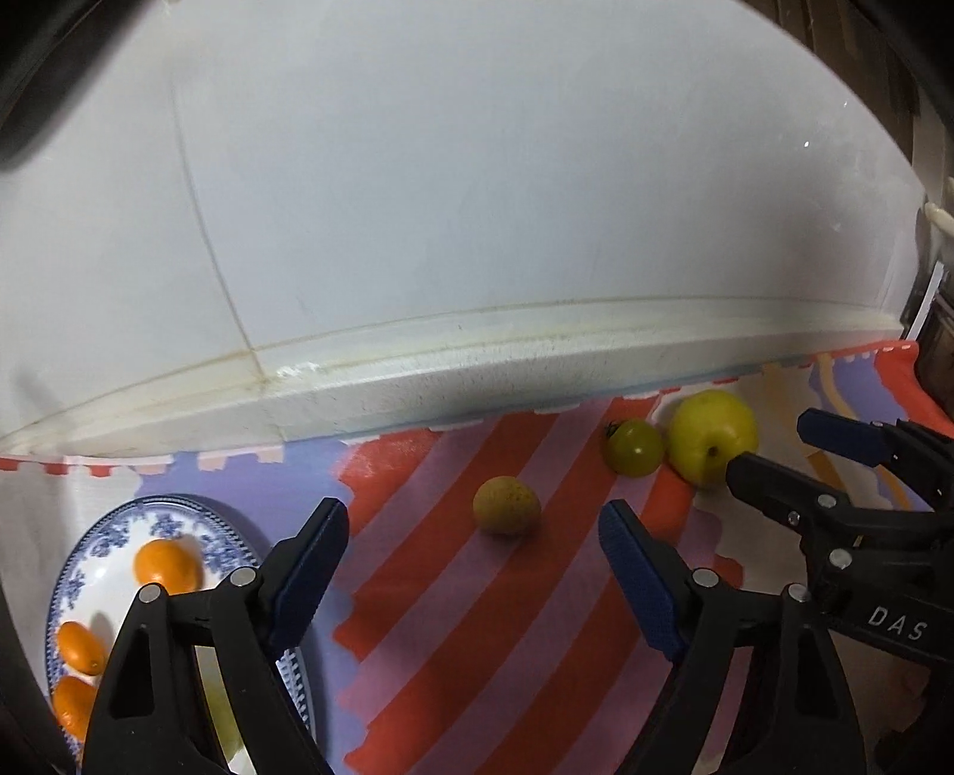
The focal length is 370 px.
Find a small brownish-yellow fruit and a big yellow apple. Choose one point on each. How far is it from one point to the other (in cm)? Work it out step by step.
Small brownish-yellow fruit: pixel (507, 504), depth ~ 14.1 cm
Big yellow apple: pixel (713, 436), depth ~ 13.4 cm
Gap in the image plane ~ 9.4 cm
Depth gap = 14.1 - 13.4 = 0.7 cm
Distance = sqrt(gap in the image plane**2 + depth gap**2) = sqrt(9.4**2 + 0.7**2) = 9.4 cm
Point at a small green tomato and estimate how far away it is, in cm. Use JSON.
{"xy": [635, 448], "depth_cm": 15.5}
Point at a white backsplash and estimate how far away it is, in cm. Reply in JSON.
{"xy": [477, 209], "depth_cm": 13.1}
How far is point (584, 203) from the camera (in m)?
0.13
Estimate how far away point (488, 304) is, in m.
0.16
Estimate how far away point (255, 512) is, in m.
0.15
